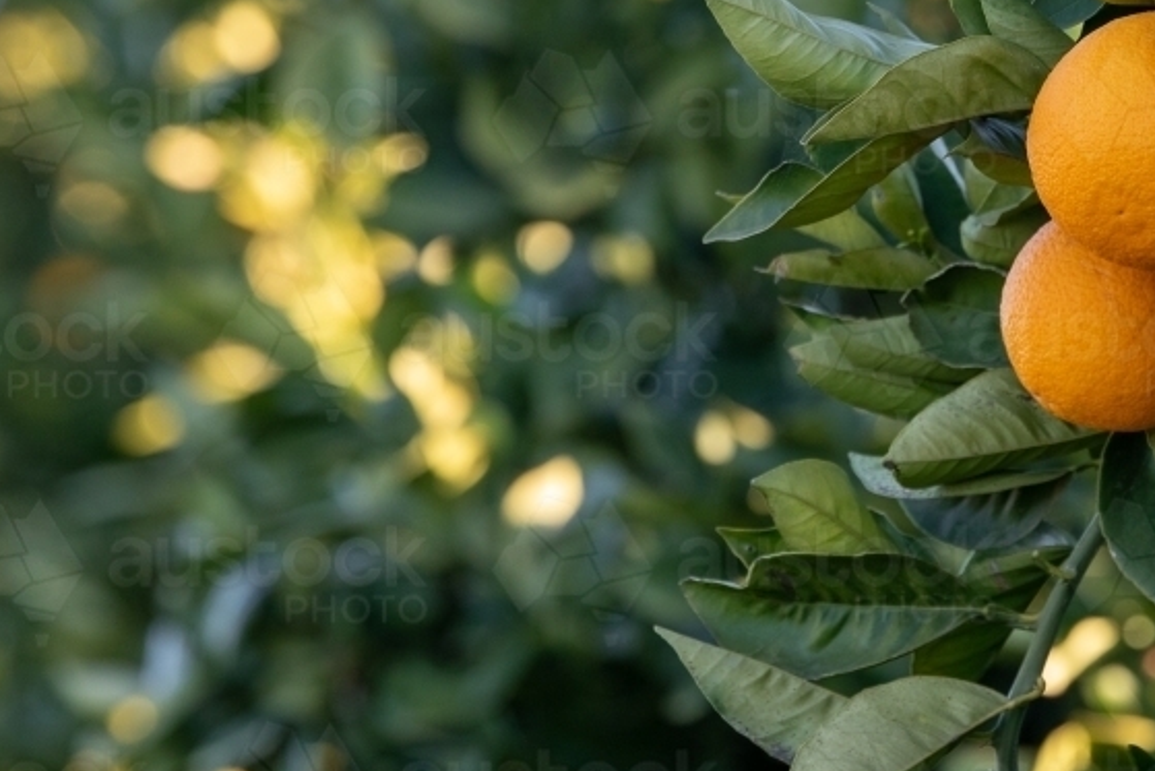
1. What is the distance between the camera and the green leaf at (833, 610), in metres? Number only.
0.973
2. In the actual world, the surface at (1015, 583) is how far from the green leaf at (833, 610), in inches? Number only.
2.8
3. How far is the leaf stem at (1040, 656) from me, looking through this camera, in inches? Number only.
37.9
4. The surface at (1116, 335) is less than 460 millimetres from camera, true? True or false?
false
